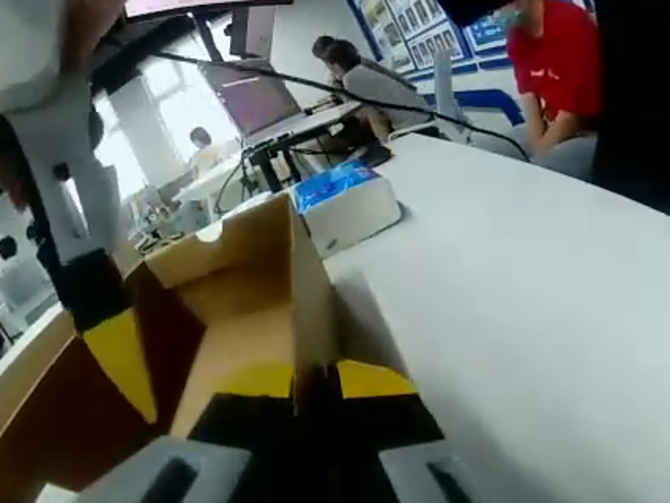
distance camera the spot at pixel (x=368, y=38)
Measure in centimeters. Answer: 346.2 centimetres
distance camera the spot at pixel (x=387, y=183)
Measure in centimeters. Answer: 31.7 centimetres
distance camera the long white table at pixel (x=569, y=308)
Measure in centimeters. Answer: 15.3 centimetres
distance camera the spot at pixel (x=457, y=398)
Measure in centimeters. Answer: 14.5 centimetres
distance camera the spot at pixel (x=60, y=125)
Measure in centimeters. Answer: 7.6 centimetres
